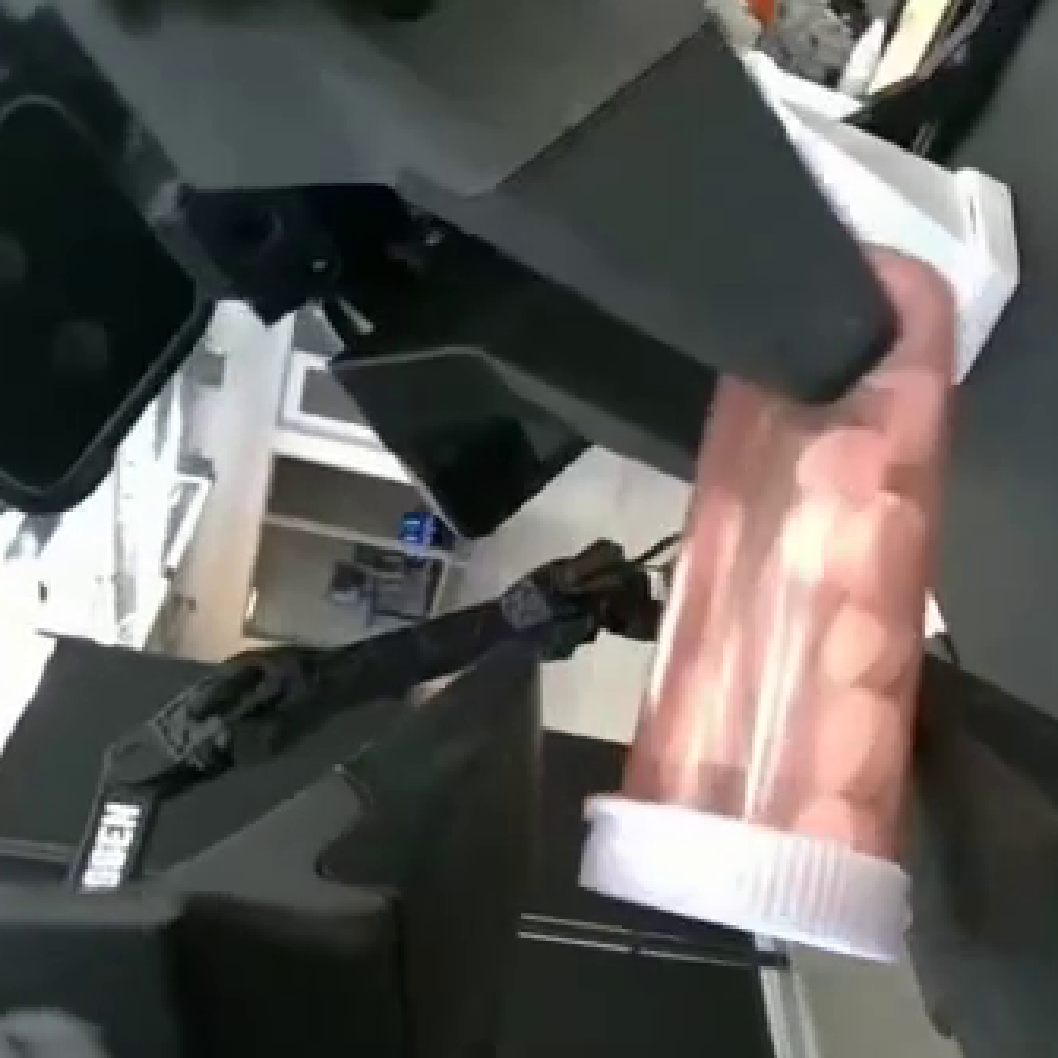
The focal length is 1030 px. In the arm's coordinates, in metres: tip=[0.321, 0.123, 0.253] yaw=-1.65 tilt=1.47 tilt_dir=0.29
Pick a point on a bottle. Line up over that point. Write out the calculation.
Bottle: at (803, 611)
Where the gripper would land: right of the image
Gap right in the image ≈ 0.026 m, after correcting for the viewing angle (in raw pixels, the point is left of the landing spot)
Gap up in the image ≈ -0.013 m
Image right, in the arm's axes = (cos(yaw), sin(yaw)) = (cos(-1.65), sin(-1.65)) = (-0.079, -0.997)
Image up, in the arm's axes = (-sin(yaw), cos(yaw)) = (0.997, -0.079)
Move = gap right × image right + gap up × image up = 0.026 × (-0.079, -0.997) + (-0.013) × (0.997, -0.079) = (-0.015, -0.025) m
Goal = tip + move = (0.321, 0.123) + (-0.015, -0.025) = (0.306, 0.098) m
Distance to move = √((-0.015)² + (-0.025)²) = 0.029 m
Lined up before the move (within 0.02 m)? 0.029 ≥ 0.02, so no
